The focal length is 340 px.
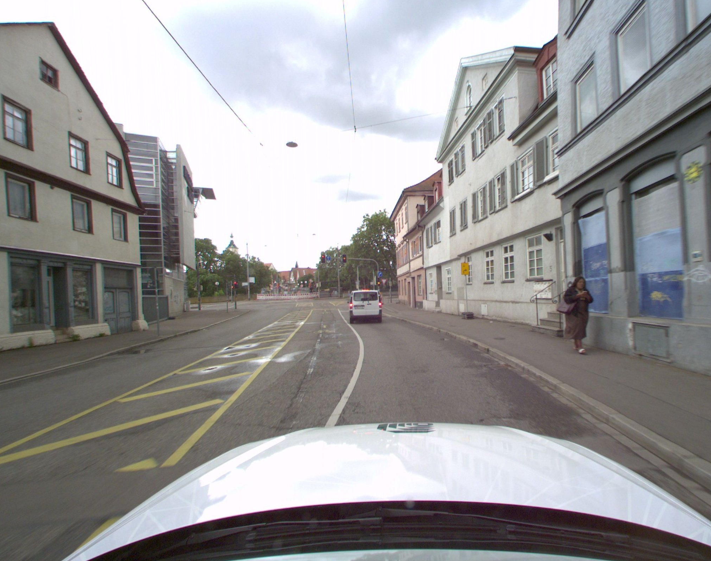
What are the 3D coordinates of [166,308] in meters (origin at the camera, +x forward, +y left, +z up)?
(30.70, 15.25, -2.33)

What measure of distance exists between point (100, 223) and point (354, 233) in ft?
166

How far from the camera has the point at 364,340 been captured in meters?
11.8

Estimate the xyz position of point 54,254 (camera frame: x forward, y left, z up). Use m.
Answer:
(15.76, 12.00, 0.98)

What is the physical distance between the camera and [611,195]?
636cm

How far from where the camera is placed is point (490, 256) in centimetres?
1604

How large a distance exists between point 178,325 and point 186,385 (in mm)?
19049

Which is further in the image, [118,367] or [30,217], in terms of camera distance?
[30,217]

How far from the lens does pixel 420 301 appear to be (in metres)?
30.5

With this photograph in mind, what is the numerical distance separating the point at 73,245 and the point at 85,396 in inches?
526

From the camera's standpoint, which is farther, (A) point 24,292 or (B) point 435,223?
(B) point 435,223

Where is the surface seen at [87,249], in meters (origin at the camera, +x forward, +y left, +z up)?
(17.53, 12.03, 1.34)

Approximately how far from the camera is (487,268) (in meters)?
16.8

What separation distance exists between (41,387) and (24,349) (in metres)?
8.22

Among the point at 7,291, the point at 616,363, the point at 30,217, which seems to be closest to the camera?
the point at 616,363

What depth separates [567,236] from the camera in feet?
27.0

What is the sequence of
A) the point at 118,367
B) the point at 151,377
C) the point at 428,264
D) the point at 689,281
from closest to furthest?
the point at 689,281
the point at 151,377
the point at 118,367
the point at 428,264

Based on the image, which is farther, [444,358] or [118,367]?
[118,367]

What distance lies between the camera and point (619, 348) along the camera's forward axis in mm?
6074

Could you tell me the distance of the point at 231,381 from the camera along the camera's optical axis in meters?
6.79

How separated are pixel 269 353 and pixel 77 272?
12406 millimetres

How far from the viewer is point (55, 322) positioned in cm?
1646

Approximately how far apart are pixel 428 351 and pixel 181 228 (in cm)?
3123
